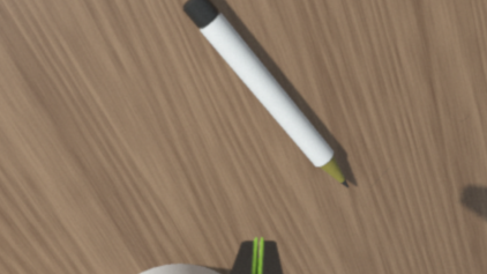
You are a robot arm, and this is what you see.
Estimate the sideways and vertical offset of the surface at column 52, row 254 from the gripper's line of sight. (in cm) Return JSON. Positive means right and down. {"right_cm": -8.8, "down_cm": 5.8}
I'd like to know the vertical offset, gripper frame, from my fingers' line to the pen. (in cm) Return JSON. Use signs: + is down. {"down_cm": -0.8}
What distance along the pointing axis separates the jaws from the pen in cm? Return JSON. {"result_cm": 8.6}
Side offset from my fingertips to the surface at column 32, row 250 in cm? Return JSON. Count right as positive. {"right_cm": -9.4}
